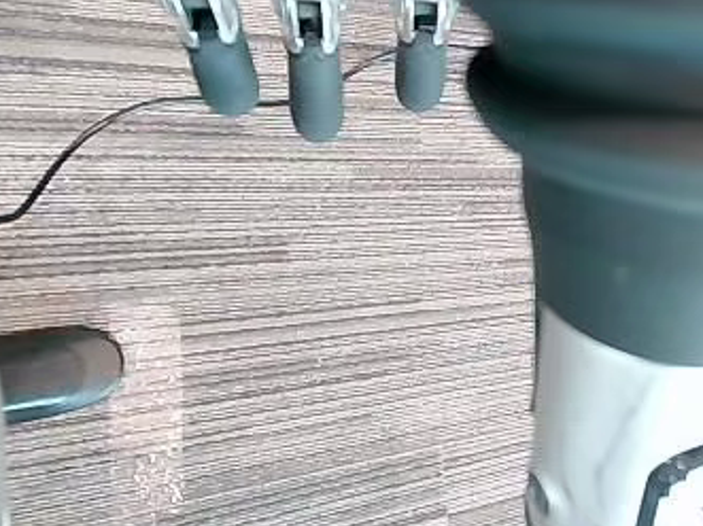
Give me the range from the camera to point (294, 524). Report lengths in centimeters. Tell me briefly.
Answer: About 61.5 cm from the camera.
Can you measure point (595, 317) to point (570, 90)? Report lengths in centimeters. Tell me briefly.
Answer: They're about 2.3 cm apart.
Check whether the distance from the camera to point (661, 418) exceeds 15 cm. Yes or no?
Answer: No.
What distance is point (631, 64) from the camera at? Report lengths in centimeters. Tell me briefly.
Answer: 4.8 cm.
How far from the camera would you say point (540, 158) is? Report lengths in centimeters. Tell me briefly.
Answer: 5.7 cm, roughly.
Give an estimate of the distance between point (294, 524) and point (631, 64). Report lengths in centimeters. Tell me briefly.
Answer: ~62.8 cm
What's the depth to point (595, 317)? Report lengths in centimeters. Tell me briefly.
Answer: It's about 6.2 cm away.
depth check: point (207, 41) vs point (570, 90), which is farther
Tell me briefly.
Answer: Point (207, 41) is further.
